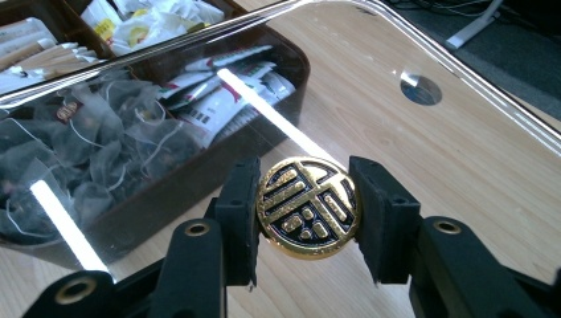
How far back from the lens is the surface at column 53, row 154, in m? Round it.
The surface at column 53, row 154 sits about 0.20 meters away.
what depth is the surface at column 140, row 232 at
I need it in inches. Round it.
The depth is 8 inches.
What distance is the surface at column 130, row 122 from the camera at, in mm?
Looks like 214 millimeters.
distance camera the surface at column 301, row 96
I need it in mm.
Estimated at 248 millimeters.
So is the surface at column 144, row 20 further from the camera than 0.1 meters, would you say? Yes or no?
yes
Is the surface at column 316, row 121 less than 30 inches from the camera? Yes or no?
yes
